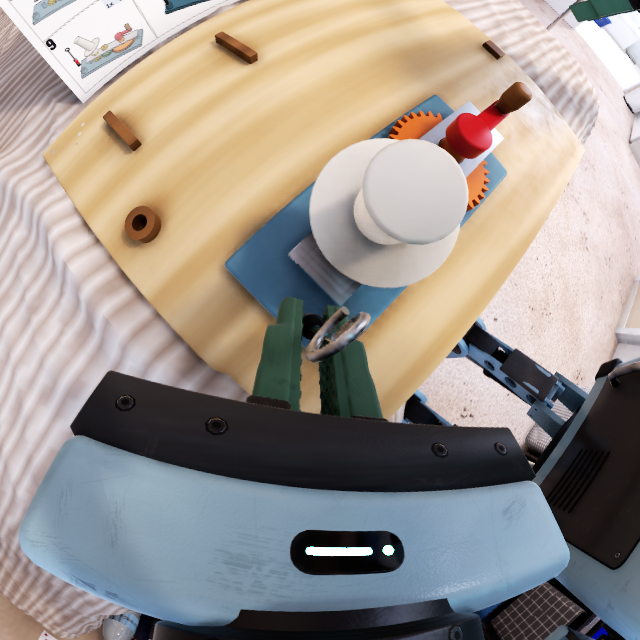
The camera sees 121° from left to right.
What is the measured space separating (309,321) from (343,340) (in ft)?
0.24

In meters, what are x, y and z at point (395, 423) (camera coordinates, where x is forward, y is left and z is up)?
(0.069, -0.018, -0.025)

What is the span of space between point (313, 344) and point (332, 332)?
0.41 inches

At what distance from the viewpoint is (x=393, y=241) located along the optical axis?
111 millimetres

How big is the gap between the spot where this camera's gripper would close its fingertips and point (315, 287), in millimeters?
73

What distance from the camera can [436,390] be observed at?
3.814ft

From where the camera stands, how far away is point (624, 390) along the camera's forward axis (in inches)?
10.19

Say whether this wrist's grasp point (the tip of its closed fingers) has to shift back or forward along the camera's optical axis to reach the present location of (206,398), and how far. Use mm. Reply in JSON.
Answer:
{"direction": "back", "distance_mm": 91}

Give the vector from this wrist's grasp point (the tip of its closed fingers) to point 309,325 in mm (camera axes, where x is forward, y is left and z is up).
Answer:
(-17, 0, -3)

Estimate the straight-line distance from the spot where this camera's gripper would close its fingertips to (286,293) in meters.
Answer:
0.07

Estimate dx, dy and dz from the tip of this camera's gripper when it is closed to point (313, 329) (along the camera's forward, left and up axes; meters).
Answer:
(-0.031, -0.002, -0.004)

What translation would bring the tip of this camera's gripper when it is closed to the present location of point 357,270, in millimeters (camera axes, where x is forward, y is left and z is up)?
(10, -25, 26)

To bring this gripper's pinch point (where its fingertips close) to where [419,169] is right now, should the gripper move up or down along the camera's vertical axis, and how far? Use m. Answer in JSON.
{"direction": "up", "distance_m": 0.040}

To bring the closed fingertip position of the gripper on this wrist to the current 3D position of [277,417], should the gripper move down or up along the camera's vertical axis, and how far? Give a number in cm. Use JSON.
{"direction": "down", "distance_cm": 2.1}

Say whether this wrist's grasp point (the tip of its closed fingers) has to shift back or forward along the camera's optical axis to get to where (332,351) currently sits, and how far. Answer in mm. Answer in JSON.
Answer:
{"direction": "back", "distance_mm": 87}

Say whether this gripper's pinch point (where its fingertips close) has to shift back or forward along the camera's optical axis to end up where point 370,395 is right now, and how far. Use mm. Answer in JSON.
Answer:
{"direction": "back", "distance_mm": 58}

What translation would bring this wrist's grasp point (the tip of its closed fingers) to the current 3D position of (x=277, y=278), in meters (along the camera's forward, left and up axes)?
(0.065, 0.026, 0.030)

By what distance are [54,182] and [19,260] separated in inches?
3.46

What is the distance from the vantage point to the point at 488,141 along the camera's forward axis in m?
0.17

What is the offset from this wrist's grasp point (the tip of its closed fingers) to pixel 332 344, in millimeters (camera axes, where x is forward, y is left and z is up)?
(-87, -7, -6)
